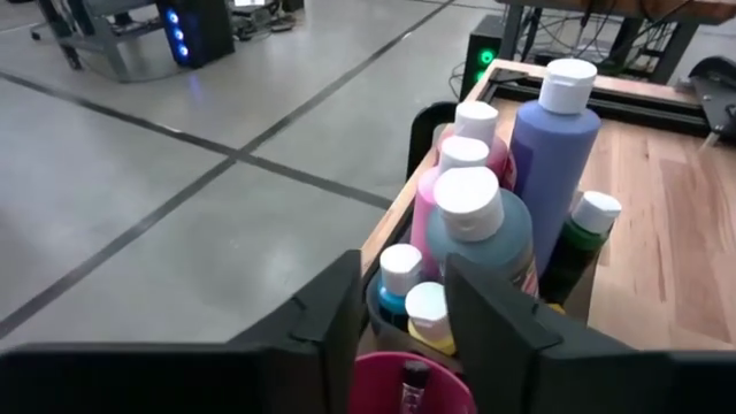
(1) If this shot were displayed unmirrored, unlike a selfie preview, is the tall blue bottle @ (558, 125) on the left or right of the pink cup @ (376, 374)?
Solution: Right
(2) In a mirror-image copy of this photo, is the pink cup @ (376, 374) to the left or right of the tall blue bottle @ (558, 125)?
Solution: Right
